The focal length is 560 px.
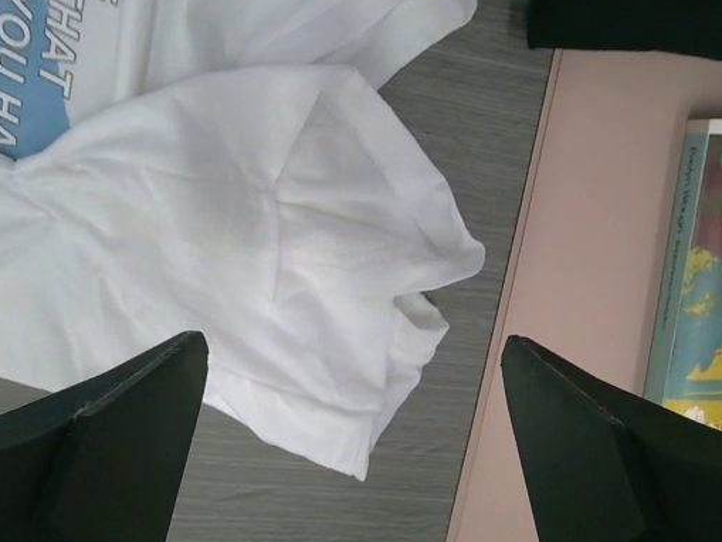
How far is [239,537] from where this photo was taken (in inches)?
11.46

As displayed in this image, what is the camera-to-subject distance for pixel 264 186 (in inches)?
8.78

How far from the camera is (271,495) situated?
0.29 metres

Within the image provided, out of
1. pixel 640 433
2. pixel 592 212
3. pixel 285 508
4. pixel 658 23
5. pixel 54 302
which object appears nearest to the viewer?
pixel 640 433

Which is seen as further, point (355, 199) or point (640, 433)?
point (355, 199)

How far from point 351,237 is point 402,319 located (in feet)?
0.15

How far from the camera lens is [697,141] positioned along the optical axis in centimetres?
24.6

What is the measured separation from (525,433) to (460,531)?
211 mm

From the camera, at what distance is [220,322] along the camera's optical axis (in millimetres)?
240

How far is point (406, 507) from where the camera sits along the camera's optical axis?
30.0cm

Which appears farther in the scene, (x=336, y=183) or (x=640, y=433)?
(x=336, y=183)

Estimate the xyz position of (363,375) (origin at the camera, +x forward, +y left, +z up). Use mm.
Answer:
(254, -1, -48)

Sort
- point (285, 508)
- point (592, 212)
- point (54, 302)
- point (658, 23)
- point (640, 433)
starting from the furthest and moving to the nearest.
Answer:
point (285, 508), point (592, 212), point (54, 302), point (658, 23), point (640, 433)

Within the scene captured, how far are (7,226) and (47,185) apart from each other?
0.03 metres

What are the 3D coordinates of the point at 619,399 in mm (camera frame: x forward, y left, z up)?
(96, -45, -22)

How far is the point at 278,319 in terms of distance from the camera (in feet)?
0.80

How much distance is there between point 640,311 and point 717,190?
68 millimetres

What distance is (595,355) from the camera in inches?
11.14

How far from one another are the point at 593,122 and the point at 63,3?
225mm

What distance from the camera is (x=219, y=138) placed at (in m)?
0.21

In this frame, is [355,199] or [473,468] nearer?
[355,199]

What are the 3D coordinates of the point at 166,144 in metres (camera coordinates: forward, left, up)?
(0.209, 0.073, 0.048)

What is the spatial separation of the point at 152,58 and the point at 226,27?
0.03m
